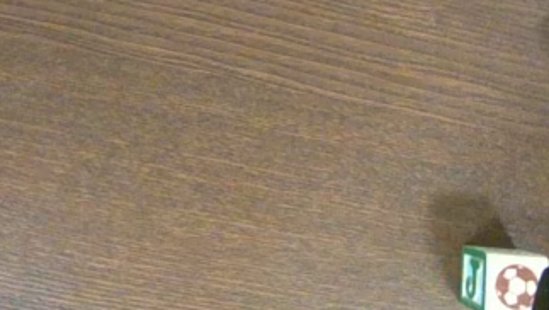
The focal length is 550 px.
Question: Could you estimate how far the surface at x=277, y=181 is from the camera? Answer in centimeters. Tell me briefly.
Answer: The surface at x=277, y=181 is at a depth of 29.2 cm.

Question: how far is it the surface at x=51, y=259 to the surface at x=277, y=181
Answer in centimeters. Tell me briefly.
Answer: distance from the surface at x=51, y=259 to the surface at x=277, y=181 is roughly 12.1 cm

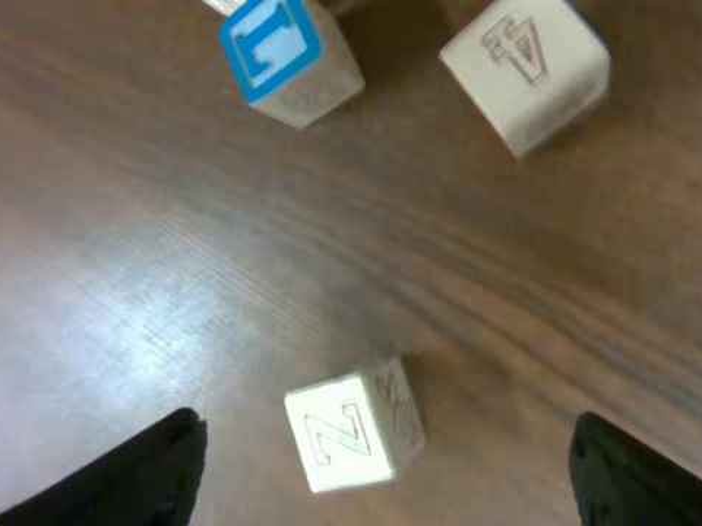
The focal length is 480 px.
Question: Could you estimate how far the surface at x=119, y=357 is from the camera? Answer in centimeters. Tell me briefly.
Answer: The surface at x=119, y=357 is at a depth of 22.5 cm.

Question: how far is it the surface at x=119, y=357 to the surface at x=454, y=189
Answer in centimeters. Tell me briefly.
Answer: distance from the surface at x=119, y=357 to the surface at x=454, y=189 is roughly 17.1 cm

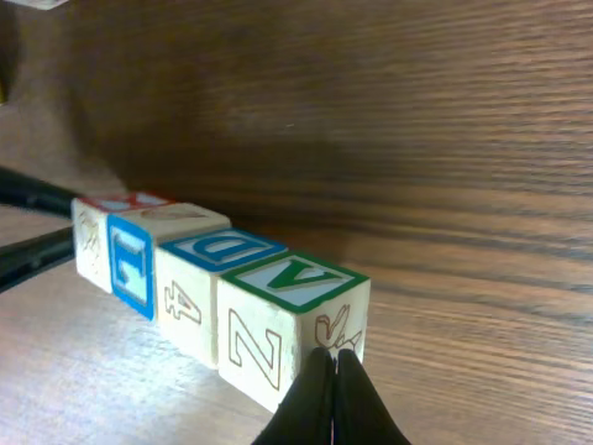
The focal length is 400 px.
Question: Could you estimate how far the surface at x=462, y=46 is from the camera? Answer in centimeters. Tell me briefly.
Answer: The surface at x=462, y=46 is at a depth of 11.0 cm.

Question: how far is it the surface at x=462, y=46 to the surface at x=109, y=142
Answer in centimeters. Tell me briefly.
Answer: distance from the surface at x=462, y=46 to the surface at x=109, y=142 is roughly 15.5 cm

